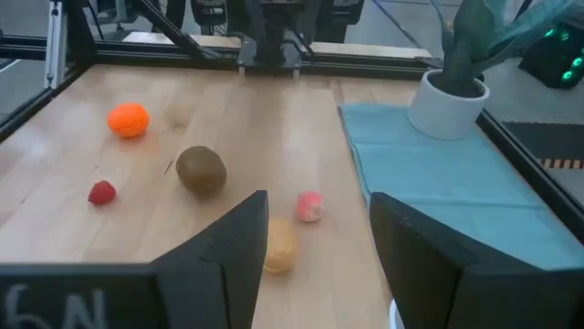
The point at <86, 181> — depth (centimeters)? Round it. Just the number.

35

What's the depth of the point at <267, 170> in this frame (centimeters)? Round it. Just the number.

39

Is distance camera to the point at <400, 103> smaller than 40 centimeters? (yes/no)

no

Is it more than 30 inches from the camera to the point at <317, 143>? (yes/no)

no

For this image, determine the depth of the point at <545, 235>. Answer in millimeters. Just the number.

336

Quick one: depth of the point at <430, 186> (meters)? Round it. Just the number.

0.38

